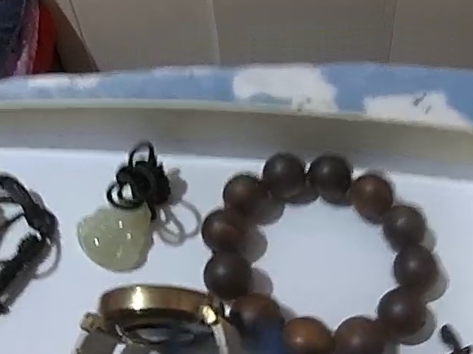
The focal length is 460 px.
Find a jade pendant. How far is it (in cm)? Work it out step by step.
Pixel: (112, 235)
Opposite edges: (76, 237), (153, 240)
Span in pixels = sqrt((153 - 76)**2 + (240 - 237)**2) = 77 px
True span ~ 3.4 cm
Depth = focal length * true span / span in pixels = 460 * 3.4 / 77 = 20.3 cm
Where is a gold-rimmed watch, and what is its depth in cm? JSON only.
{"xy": [157, 318], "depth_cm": 13.9}
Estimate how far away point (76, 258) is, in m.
0.195
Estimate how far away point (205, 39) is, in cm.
99.3
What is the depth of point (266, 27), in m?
0.959
